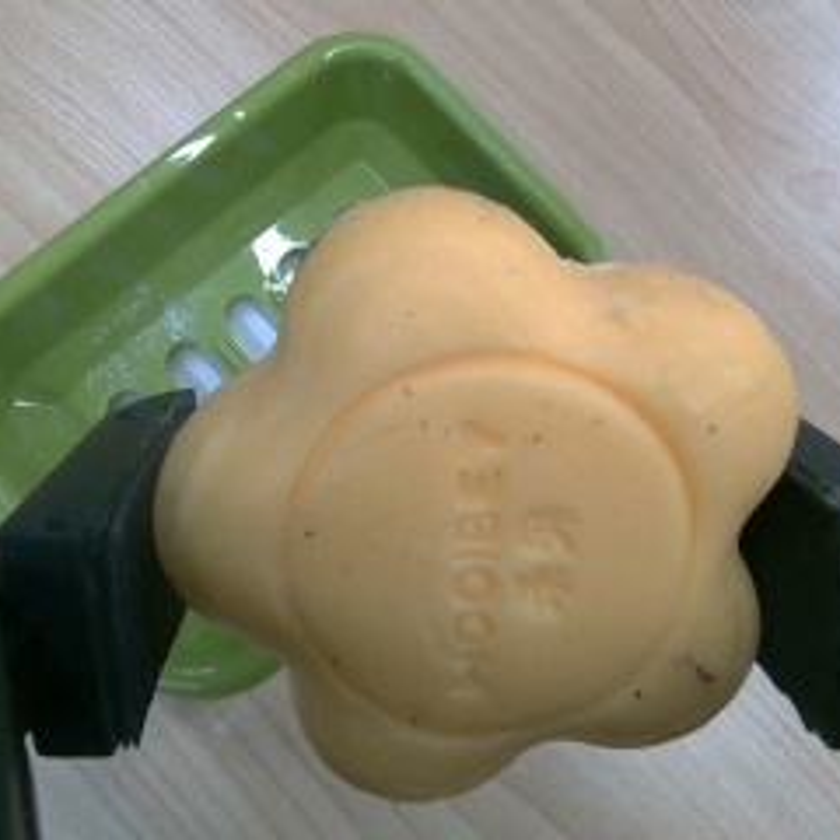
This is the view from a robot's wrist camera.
1. What gripper opening do I need for the orange soap near (x=474, y=488)?
A. 0.060 m
B. 0.038 m
A. 0.060 m
2. distance from camera to the orange soap near (x=474, y=488)?
A. 0.102 m
B. 0.063 m
C. 0.165 m
B. 0.063 m
